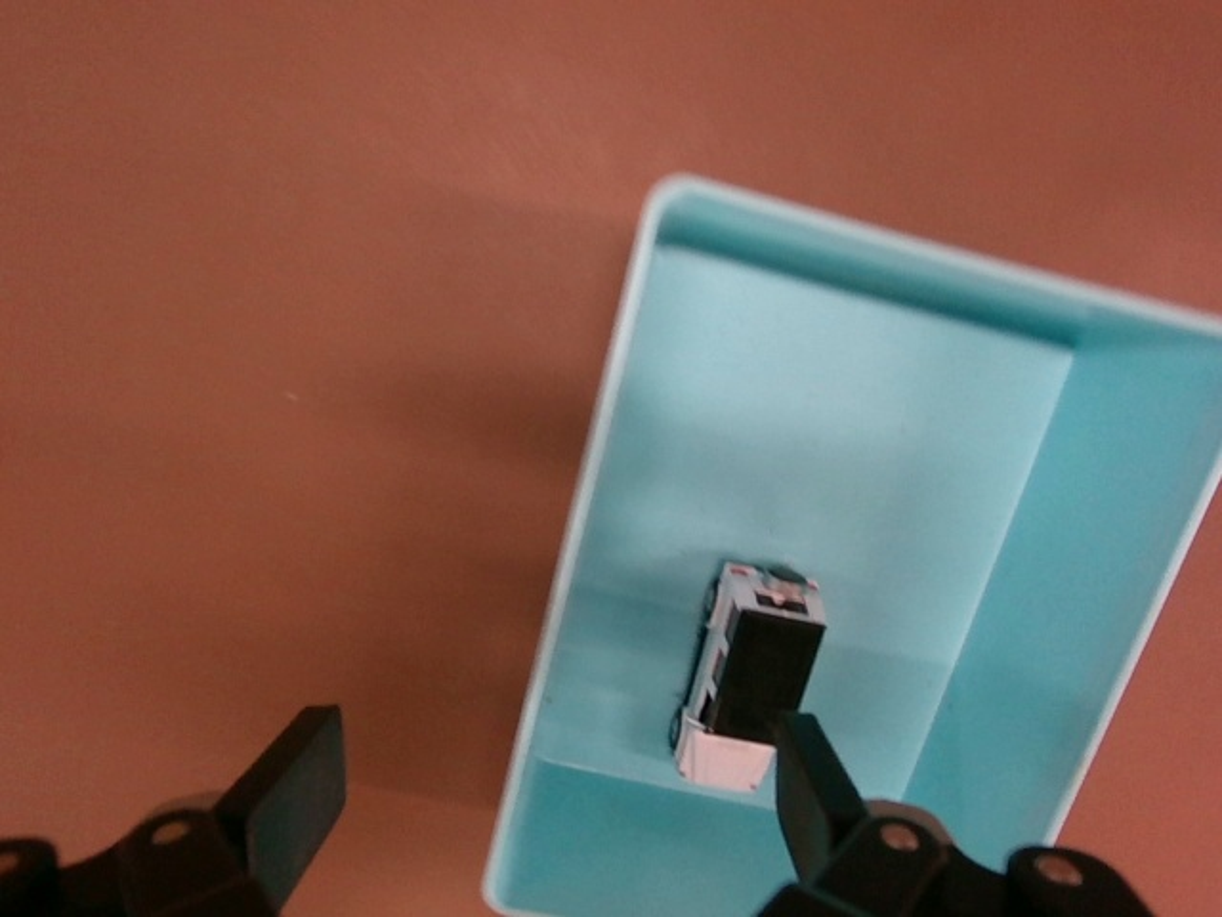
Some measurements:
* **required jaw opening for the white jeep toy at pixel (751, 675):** 54 millimetres
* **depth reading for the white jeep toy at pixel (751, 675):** 353 millimetres
